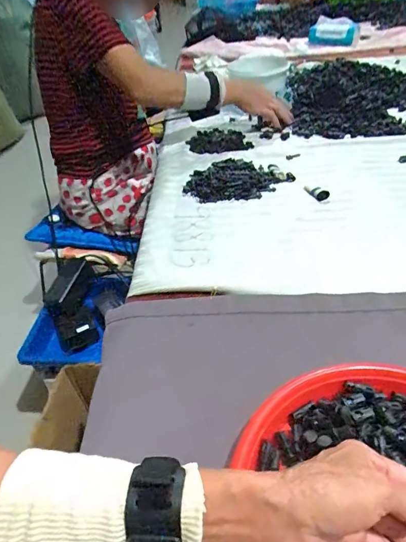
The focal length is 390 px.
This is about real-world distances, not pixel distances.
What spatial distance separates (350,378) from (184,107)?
2.131 feet

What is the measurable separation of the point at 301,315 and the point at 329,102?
661mm

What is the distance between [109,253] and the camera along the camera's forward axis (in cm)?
99.4

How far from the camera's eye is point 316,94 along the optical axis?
0.954m

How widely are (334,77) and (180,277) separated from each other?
747 mm

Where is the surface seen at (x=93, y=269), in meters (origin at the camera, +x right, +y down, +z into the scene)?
(-0.265, -0.003, 0.947)

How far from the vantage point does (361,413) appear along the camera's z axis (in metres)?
0.353

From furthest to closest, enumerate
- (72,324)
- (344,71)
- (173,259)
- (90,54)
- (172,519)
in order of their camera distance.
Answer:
(344,71) > (72,324) > (90,54) > (173,259) > (172,519)

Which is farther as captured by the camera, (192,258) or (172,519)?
(192,258)

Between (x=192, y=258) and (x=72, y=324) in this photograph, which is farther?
(x=72, y=324)

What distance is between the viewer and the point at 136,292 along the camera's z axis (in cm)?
52.4

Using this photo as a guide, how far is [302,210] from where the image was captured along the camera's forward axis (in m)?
0.638

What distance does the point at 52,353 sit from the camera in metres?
0.822

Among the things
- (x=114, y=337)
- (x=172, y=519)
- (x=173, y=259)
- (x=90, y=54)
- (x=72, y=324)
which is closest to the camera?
(x=172, y=519)

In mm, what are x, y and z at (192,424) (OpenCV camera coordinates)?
(-13, 189, 487)

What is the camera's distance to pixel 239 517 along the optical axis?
0.245m

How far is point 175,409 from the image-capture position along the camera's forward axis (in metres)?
0.487

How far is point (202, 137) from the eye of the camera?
2.992 feet

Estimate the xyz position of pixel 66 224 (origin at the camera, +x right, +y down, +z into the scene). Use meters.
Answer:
(-0.357, -0.122, 1.028)

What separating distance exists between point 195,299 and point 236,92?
0.607 m

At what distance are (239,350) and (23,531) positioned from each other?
0.960 feet

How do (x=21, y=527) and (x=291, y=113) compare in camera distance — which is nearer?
(x=21, y=527)

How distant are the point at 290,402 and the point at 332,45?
139.8 cm
